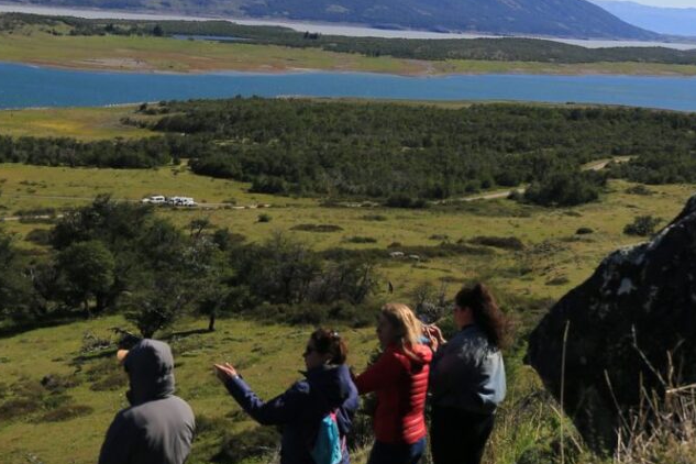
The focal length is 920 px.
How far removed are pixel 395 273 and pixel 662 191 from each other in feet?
101

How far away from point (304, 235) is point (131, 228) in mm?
7616

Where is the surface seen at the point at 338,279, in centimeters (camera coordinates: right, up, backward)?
(-32, -159, -3082)

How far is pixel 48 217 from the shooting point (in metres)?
45.9

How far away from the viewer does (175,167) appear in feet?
215

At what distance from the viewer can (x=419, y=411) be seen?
509 cm

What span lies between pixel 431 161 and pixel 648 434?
65702mm

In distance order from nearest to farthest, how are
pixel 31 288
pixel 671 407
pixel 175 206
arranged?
1. pixel 671 407
2. pixel 31 288
3. pixel 175 206

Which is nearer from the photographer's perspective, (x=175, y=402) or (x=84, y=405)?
(x=175, y=402)

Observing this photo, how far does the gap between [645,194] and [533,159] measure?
13525mm

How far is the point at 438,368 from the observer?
16.5 feet

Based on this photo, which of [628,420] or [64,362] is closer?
[628,420]

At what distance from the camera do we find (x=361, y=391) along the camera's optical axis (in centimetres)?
498

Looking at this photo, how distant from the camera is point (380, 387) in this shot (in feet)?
16.5

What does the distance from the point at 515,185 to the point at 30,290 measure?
1583 inches

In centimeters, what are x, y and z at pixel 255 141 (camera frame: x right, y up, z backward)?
(-772, 759, -7753)

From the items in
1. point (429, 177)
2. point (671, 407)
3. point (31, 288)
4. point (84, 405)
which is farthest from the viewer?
point (429, 177)

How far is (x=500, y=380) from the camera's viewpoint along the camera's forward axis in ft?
16.9

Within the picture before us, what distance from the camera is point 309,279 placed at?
103 feet

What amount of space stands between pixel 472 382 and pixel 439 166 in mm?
63644

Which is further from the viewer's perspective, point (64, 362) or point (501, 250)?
point (501, 250)

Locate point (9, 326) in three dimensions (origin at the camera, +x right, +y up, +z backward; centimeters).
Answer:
(-1124, -312, -3094)

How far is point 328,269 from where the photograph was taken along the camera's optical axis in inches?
1283
